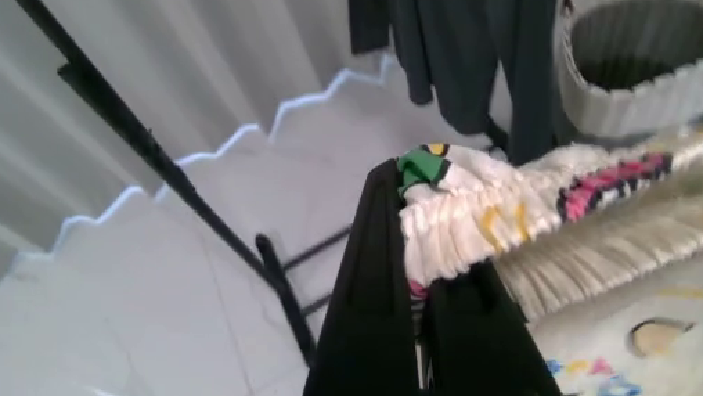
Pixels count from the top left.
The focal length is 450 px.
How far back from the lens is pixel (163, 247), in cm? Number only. 131.5
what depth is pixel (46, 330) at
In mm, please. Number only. 1246
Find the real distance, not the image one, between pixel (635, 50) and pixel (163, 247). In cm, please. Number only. 137.6
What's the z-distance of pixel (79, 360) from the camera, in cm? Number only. 117.0
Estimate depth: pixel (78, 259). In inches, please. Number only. 53.5
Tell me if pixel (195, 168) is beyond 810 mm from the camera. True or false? True.
